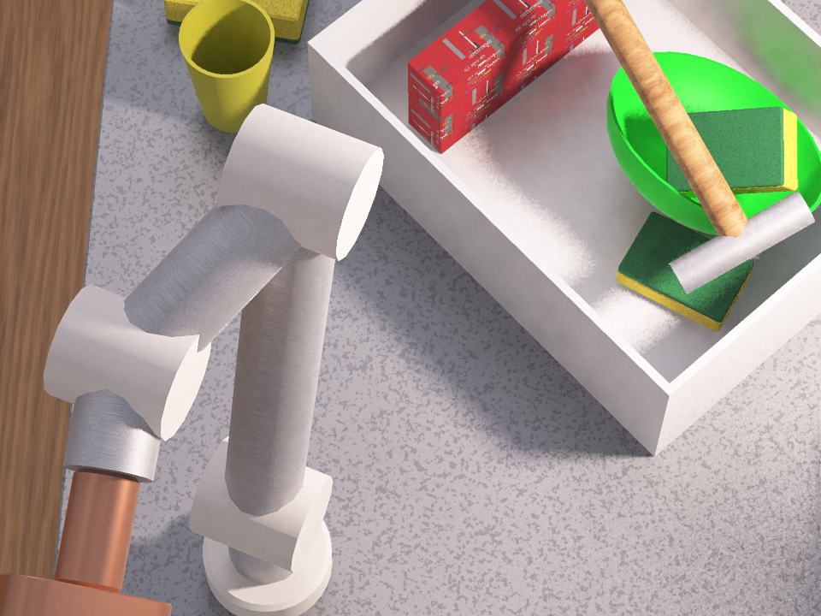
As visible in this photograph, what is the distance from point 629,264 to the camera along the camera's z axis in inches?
80.79

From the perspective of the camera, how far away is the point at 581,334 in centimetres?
196.5

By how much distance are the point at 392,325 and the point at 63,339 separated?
51.4 cm

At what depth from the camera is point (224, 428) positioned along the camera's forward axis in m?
2.021

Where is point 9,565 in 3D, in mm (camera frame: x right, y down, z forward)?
(-437, 280, 2853)

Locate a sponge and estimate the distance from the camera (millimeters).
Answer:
(664, 283), 2045 millimeters

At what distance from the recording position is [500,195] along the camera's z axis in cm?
210.4

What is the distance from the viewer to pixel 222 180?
5.166 ft

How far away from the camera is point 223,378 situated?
203.8 cm

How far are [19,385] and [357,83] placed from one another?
1.045m

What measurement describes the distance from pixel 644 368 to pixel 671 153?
0.568ft

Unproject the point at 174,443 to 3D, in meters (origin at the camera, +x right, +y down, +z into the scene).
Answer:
(-0.182, 0.104, 2.015)

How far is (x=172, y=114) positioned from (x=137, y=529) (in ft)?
1.181

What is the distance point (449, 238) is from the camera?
206.1cm

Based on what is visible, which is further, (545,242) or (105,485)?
(545,242)

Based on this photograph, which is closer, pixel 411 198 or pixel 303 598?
pixel 303 598

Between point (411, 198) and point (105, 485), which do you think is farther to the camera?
point (411, 198)

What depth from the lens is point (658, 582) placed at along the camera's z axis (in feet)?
6.464
